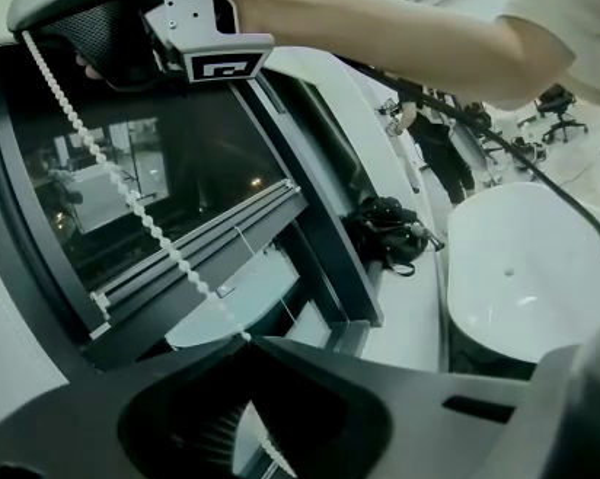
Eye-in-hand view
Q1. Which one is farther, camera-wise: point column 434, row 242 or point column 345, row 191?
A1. point column 345, row 191

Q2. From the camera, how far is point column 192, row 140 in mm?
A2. about 443 mm

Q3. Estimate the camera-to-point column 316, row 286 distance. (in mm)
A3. about 896 mm

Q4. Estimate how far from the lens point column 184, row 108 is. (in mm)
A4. about 436 mm

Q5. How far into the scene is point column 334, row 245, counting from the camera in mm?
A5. about 779 mm

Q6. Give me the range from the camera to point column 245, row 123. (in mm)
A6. about 588 mm

